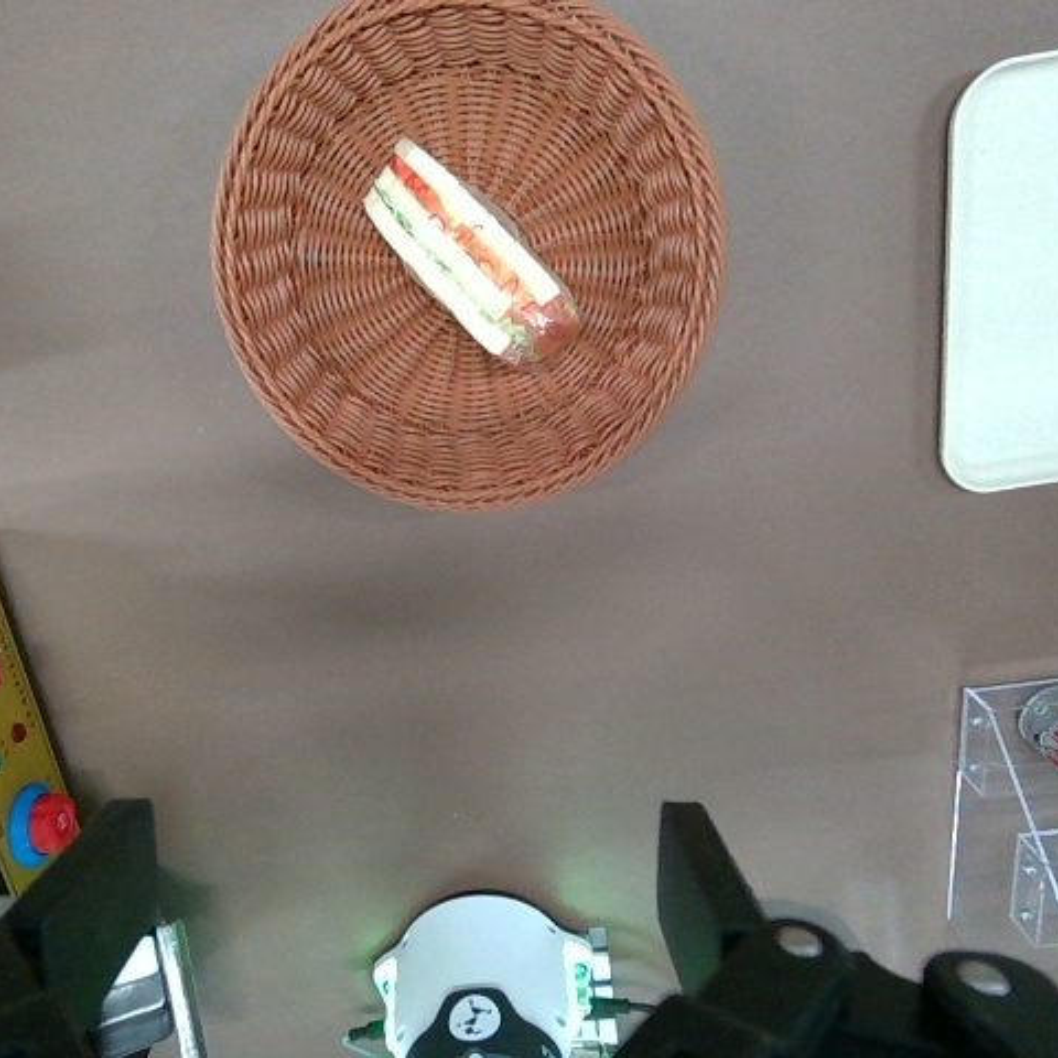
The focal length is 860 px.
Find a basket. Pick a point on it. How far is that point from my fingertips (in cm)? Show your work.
Where the fingertips would meet: at (414, 814), depth ≈ 16.3 cm
Basket: at (538, 98), depth ≈ 49.5 cm
Ahead = object depth - fingertip depth = 49.5 - 16.3 = 33.2 cm
Right of the fingertips ≈ 4.8 cm
Down from the fingertips ≈ -31.0 cm
Distance = sqrt(ahead^2 + right^2 + down^2) = sqrt(33.2^2 + 4.8^2 + (-31.0)^2) = 45.7 cm
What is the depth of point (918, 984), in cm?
10.3
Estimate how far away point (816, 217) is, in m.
0.530
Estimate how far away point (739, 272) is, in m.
0.542
